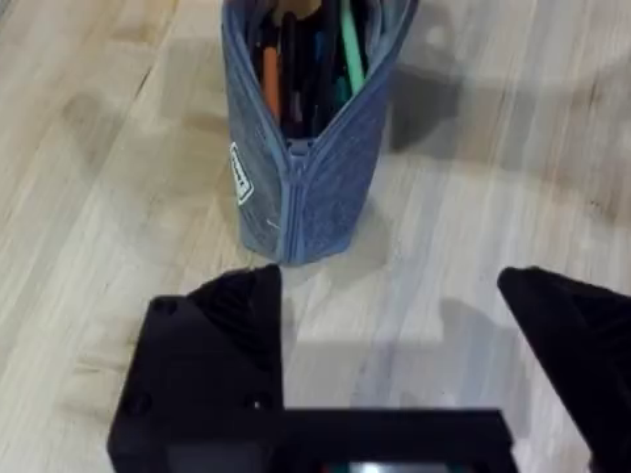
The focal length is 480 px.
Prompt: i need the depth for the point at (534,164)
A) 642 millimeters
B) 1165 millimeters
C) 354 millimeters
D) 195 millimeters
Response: C)

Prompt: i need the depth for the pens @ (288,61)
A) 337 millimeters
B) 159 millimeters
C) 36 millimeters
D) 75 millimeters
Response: A)

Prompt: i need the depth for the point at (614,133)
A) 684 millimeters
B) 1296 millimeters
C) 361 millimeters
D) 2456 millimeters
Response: C)

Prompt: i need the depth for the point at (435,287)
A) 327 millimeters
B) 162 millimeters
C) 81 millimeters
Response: A)

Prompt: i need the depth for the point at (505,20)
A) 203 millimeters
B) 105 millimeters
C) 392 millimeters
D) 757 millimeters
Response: C)

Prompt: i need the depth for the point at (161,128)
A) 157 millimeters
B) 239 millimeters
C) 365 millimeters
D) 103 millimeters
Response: C)

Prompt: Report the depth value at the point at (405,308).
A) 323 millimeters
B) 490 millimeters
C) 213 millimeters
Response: A)

